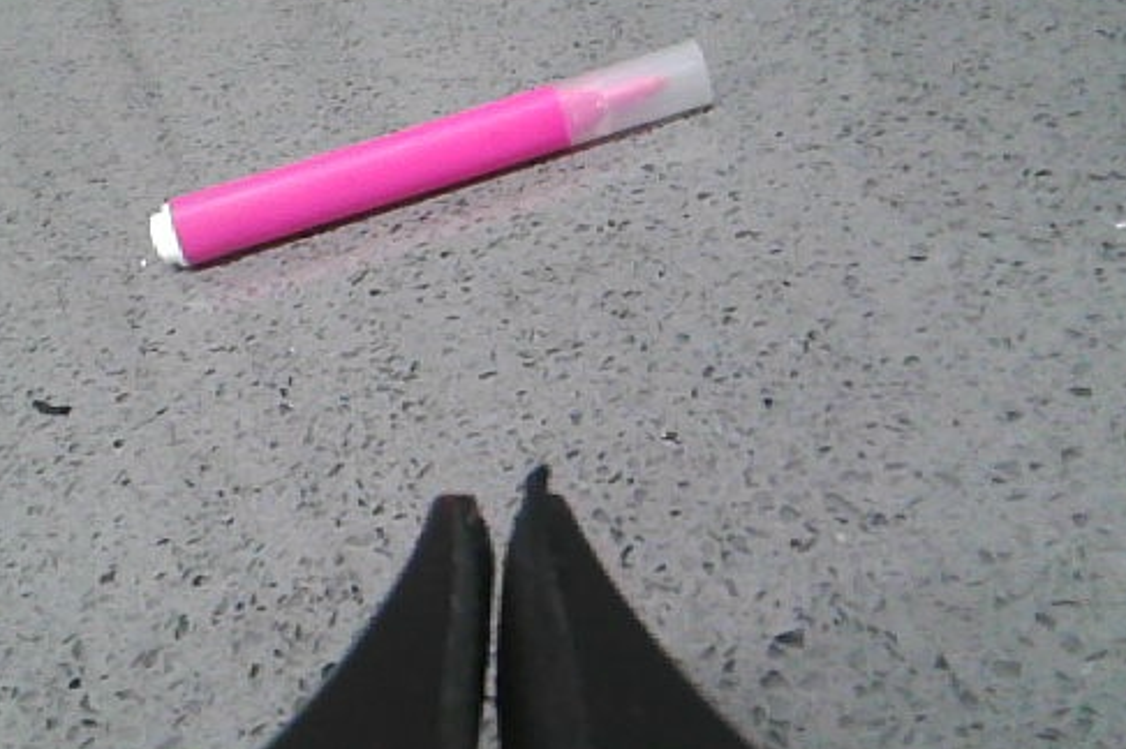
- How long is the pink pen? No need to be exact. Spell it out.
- One hundred thirty-two millimetres.
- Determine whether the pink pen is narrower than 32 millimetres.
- Yes.
